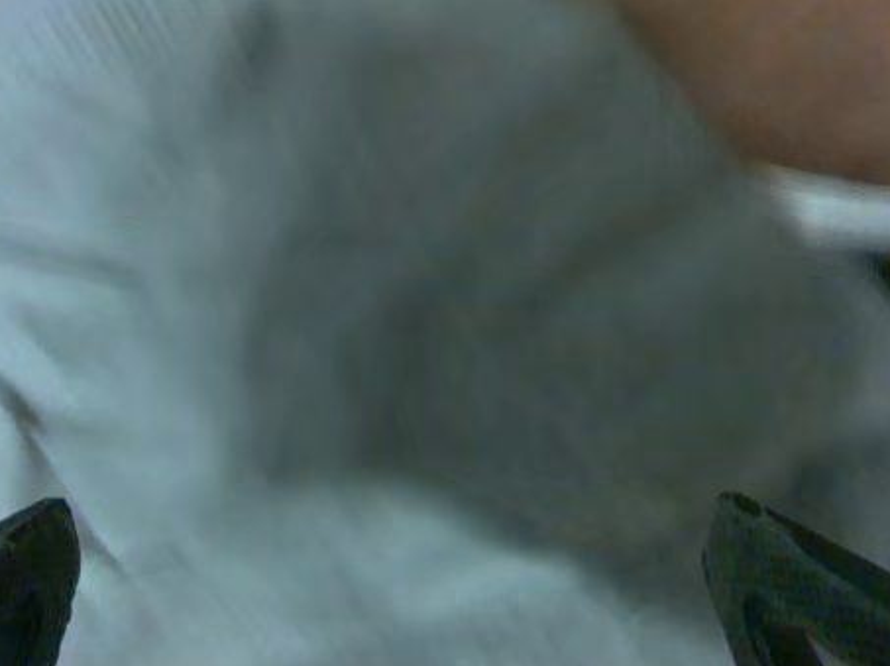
What's the lateral misalignment of the cloth at pixel (281, 258) relative to the jaws?
Probably 3.0 cm to the left.

In the image seen by the wrist camera, must the arm shift upward or downward to aim at the cloth at pixel (281, 258)?
Go up.

After a 4 cm push forward along its pointing axis, is the end effector still shy of the cloth at pixel (281, 258)?
Yes

